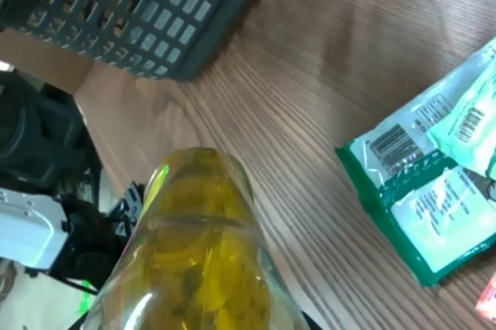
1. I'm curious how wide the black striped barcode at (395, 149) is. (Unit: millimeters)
31
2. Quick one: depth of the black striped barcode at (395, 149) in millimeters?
359
